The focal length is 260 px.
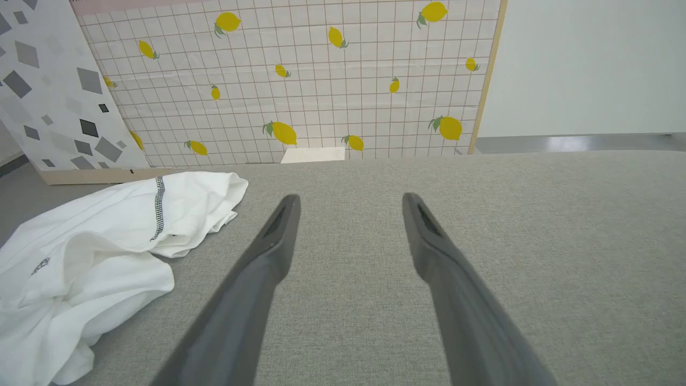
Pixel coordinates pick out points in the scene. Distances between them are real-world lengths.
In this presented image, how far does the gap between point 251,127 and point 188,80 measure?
244mm

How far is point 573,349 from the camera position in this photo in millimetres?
186

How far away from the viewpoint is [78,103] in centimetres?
89.1

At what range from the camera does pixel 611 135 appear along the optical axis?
3.555 ft

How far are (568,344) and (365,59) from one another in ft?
2.63

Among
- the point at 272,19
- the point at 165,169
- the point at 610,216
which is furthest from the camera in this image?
the point at 165,169

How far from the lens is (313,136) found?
95.9 centimetres

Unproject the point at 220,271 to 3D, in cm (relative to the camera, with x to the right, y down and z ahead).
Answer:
(-12.4, 9.1, 26.8)

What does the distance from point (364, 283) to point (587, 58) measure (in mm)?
1242

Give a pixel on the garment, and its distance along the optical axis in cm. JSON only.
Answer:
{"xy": [96, 246], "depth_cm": 23.6}

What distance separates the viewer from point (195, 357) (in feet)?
0.17

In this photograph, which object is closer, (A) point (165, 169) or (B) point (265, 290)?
(B) point (265, 290)

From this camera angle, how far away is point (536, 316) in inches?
8.20

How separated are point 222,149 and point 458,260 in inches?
41.66

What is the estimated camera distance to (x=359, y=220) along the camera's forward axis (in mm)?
316

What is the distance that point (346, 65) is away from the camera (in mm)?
816

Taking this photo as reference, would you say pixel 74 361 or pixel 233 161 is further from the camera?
pixel 233 161

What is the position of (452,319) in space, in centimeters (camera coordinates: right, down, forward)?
(2.7, 3.4, 6.3)
